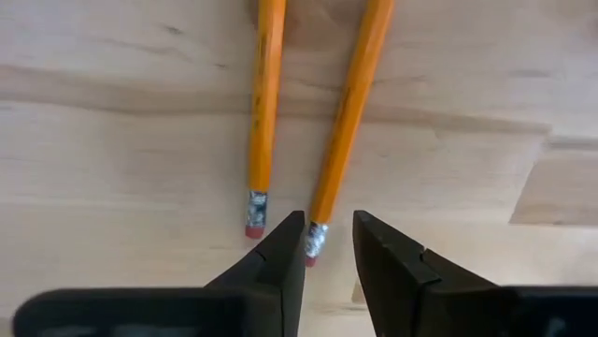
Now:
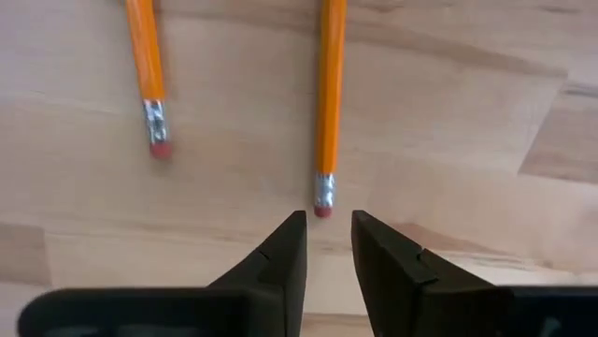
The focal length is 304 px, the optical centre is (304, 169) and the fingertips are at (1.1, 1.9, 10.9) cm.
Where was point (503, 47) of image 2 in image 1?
[485, 111]
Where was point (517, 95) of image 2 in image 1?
[501, 153]
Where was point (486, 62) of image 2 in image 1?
[470, 126]
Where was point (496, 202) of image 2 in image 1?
[489, 251]
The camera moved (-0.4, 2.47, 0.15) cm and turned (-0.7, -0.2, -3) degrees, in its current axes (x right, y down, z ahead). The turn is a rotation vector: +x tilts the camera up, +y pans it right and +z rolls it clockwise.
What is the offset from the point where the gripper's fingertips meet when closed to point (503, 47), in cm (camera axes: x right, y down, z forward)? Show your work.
In image 1: (485, 111)
Lens distortion: small
With the camera's turn undone = (485, 111) rotated by (0.7, 0.2, 3) degrees = (490, 117)
Parallax in y = 117 - 47 = 70 px
Pixels from centre = 117 - 169 = -52 px
Depth = (focal length * move down - pixels from centre * move ahead) / parallax = (304 * 2.47 - (-52) * 0.15) / 70 = (750.88 - (-7.8)) / 70 = 758.68 / 70 = 10.8 cm
Right of the camera = (x - centre x) * depth / focal length = (503 - 304) * 10.8 / 304 = 7.1 cm
Down from the camera = (y - centre y) * depth / focal length = (47 - 169) * 10.8 / 304 = -4.3 cm
From the fingertips = (right, down, depth) - fingertips = (7.1, -4.3, 10.8) - (1.1, 1.9, 10.9) = (6.0, -6.2, -0.1) cm
Between the fingers? no
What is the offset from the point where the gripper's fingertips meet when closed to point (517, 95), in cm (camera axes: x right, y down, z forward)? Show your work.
In image 1: (501, 153)
Lens distortion: small
With the camera's turn undone = (501, 153) rotated by (0.7, 0.2, 3) degrees = (503, 160)
Parallax in y = 160 - 95 = 65 px
Pixels from centre = 160 - 169 = -9 px
Depth = (focal length * move down - pixels from centre * move ahead) / parallax = (304 * 2.47 - (-9) * 0.15) / 65 = (750.88 - (-1.35)) / 65 = 752.23 / 65 = 11.6 cm
Right of the camera = (x - centre x) * depth / focal length = (517 - 304) * 11.6 / 304 = 8.1 cm
Down from the camera = (y - centre y) * depth / focal length = (95 - 169) * 11.6 / 304 = -2.8 cm
From the fingertips = (right, down, depth) - fingertips = (8.1, -2.8, 11.6) - (1.1, 1.9, 10.9) = (7.0, -4.7, 0.7) cm
Between the fingers? no
